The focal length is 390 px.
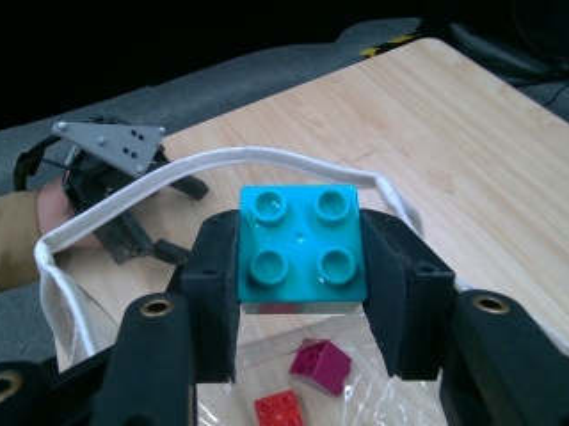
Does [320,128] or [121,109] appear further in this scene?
[121,109]

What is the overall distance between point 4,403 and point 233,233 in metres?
0.052

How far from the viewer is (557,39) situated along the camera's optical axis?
53.55 inches

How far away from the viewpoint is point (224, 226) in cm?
9.3

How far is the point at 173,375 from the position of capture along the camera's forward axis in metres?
0.053

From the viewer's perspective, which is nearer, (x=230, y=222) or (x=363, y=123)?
(x=230, y=222)

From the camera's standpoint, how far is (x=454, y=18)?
4.908 feet

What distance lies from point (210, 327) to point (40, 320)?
4.006 ft

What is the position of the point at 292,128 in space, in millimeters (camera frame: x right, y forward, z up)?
(10, 485, 106)

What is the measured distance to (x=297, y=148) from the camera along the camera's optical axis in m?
0.466

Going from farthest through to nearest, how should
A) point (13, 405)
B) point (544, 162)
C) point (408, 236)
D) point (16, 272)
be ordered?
point (544, 162)
point (16, 272)
point (408, 236)
point (13, 405)

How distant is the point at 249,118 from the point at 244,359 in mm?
305

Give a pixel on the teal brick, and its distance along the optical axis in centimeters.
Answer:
[299, 244], 10.2 centimeters

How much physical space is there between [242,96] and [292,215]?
1409 mm

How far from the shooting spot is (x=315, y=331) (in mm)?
335

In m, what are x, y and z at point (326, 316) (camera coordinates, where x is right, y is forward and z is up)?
(0.036, 0.342, -0.091)

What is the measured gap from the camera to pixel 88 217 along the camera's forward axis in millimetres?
188

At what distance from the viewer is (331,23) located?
141.9 cm
